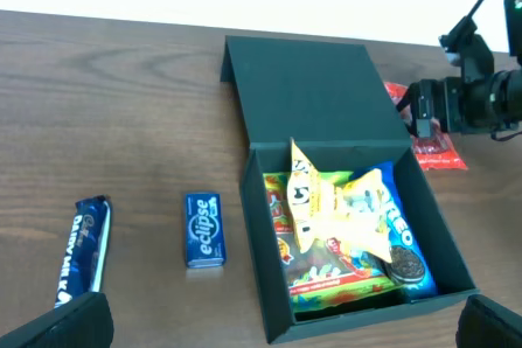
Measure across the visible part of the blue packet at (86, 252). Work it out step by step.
Physical size ~ 3.4 cm
Edge pixels: (65, 250), (104, 255)
Apparent size = sqrt((104 - 65)**2 + (255 - 250)**2) = 39 px
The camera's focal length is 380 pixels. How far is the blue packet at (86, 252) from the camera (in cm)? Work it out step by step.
Distance = focal length * physical size / apparent size = 380 * 3.4 / 39 = 33.1 cm
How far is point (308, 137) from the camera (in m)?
0.415
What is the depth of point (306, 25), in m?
0.653
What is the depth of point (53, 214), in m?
0.383
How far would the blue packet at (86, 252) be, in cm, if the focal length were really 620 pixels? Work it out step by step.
Distance = focal length * physical size / apparent size = 620 * 3.4 / 39 = 54.1 cm
